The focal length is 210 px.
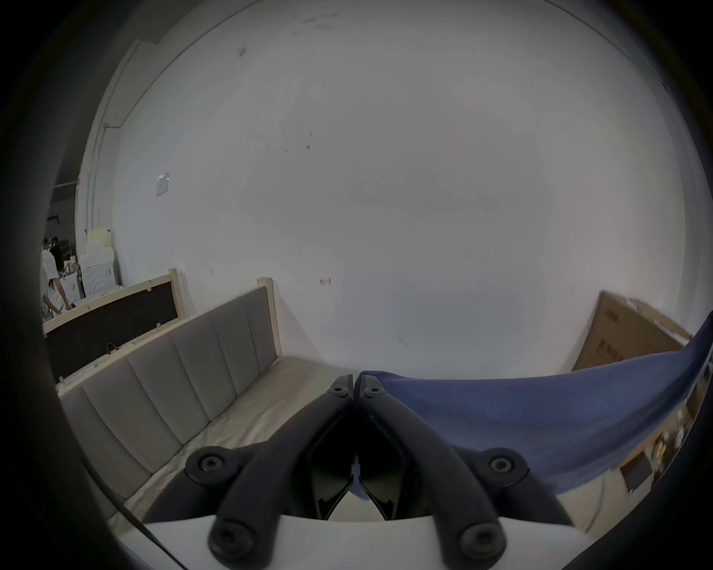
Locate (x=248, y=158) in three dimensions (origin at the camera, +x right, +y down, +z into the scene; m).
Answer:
(-0.503, -0.592, 0.777)

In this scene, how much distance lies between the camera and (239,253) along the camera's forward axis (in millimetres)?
919

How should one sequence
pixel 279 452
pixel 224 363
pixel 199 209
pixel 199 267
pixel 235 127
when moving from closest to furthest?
pixel 279 452
pixel 224 363
pixel 235 127
pixel 199 209
pixel 199 267

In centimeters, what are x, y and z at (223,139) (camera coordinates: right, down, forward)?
(-70.3, -77.2, 78.6)

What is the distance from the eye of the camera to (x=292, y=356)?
98.4 centimetres

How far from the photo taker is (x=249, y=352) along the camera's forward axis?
747 millimetres

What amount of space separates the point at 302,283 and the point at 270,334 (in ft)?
0.94

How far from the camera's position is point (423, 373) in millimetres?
826

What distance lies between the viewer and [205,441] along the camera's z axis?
429 millimetres

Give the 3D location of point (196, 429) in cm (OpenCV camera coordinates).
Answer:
(-52.8, 47.4, 44.6)

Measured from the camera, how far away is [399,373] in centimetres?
85.6

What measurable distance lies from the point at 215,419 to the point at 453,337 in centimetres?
93.9

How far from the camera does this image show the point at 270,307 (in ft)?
2.94

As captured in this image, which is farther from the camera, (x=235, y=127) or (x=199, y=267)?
(x=199, y=267)

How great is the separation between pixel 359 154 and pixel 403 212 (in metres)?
0.27

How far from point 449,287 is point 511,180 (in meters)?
0.45

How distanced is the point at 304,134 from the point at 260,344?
893 mm

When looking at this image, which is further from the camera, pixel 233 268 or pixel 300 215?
pixel 233 268

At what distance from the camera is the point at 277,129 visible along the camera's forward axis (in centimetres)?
70.7

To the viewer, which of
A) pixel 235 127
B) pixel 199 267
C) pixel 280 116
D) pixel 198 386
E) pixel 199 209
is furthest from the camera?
pixel 199 267

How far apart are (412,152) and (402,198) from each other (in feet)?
0.56

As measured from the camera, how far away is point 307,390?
0.75 m

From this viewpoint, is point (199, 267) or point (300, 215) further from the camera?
point (199, 267)
